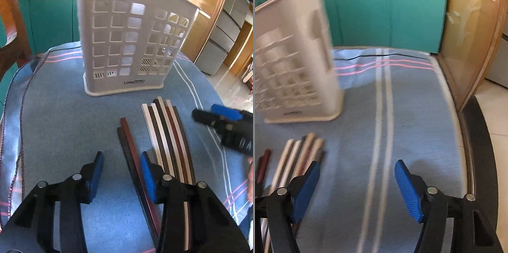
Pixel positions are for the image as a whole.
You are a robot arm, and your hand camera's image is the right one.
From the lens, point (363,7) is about 79 cm away.
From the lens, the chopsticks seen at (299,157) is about 14 cm away.
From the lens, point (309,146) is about 15 cm away.
